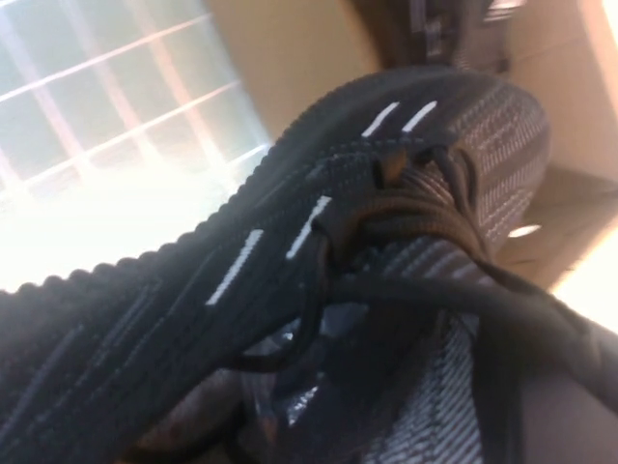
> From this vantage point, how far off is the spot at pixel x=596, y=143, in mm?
About 461 mm
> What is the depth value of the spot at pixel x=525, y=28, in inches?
About 17.9 in
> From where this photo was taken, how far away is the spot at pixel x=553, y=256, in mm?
About 425 mm
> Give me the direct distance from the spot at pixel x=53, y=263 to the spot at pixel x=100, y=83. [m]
About 0.118 m
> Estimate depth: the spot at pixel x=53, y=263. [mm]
About 348 mm
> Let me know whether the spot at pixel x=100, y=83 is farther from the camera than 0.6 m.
No
